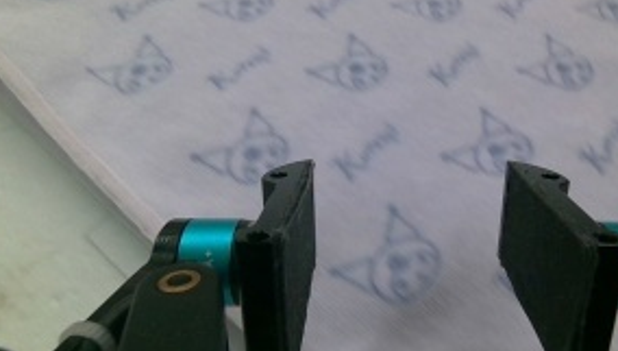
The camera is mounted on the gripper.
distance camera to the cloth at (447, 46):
19.4 cm.
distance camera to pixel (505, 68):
18.5 cm.
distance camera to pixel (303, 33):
20.1 cm.
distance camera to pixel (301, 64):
19.0 cm.
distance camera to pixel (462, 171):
15.8 cm.
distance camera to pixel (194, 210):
15.5 cm.
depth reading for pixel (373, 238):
14.5 cm.
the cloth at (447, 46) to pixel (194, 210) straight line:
12.1 cm.
